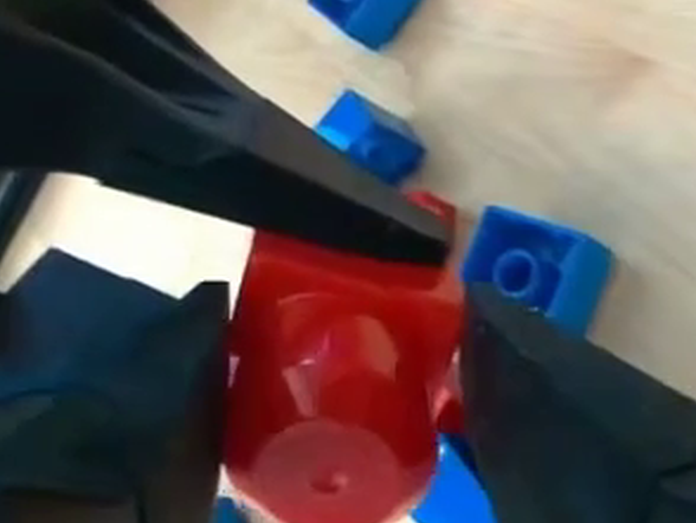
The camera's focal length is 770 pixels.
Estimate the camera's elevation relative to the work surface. ~20.9 cm
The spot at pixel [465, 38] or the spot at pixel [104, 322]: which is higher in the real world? The spot at pixel [104, 322]
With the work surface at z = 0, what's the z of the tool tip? ~12.5 cm
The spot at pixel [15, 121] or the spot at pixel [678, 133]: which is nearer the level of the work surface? The spot at pixel [678, 133]
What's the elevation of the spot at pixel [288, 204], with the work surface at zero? ~13.4 cm
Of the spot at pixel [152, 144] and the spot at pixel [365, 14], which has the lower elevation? The spot at pixel [365, 14]
